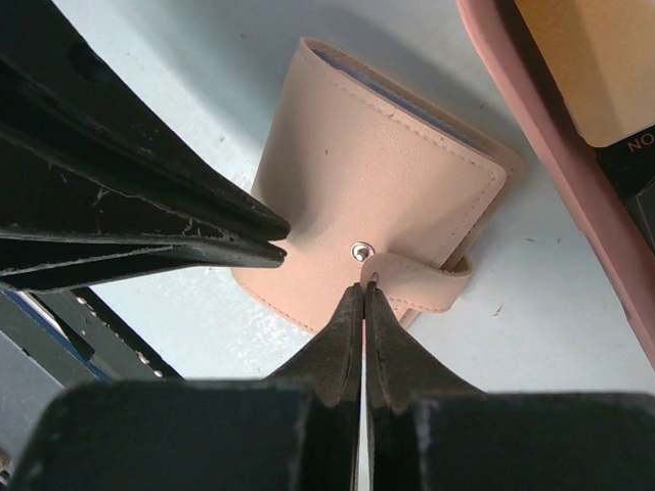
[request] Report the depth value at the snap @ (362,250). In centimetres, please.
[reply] 15.1 cm
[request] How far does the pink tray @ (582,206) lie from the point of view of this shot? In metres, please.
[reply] 0.089 m
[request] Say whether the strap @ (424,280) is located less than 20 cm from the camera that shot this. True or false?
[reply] True
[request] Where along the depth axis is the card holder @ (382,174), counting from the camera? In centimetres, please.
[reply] 13.4 cm
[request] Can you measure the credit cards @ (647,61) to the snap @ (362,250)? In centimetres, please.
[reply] 9.4 cm
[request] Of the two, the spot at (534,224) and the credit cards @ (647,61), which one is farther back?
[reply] The spot at (534,224)
